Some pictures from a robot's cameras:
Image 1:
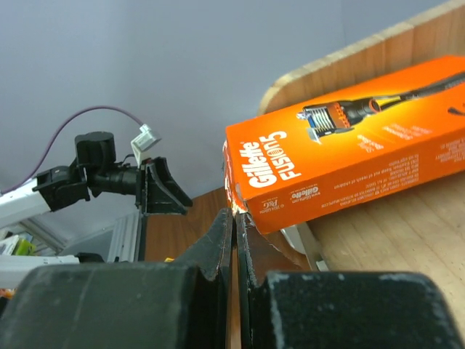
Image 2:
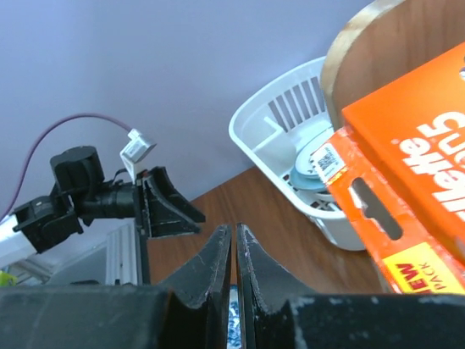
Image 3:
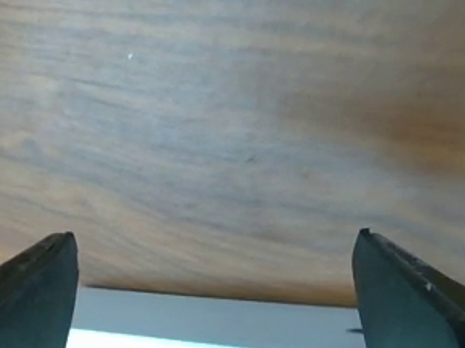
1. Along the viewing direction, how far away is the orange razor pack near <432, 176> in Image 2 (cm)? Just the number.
12.6
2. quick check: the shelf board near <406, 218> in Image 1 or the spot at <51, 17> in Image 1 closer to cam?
shelf board near <406, 218> in Image 1
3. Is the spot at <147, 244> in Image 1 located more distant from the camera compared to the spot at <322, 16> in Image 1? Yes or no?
yes
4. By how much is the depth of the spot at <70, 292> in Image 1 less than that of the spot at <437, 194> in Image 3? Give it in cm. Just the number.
17.9
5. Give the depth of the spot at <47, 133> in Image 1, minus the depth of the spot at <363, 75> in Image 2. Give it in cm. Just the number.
55.8
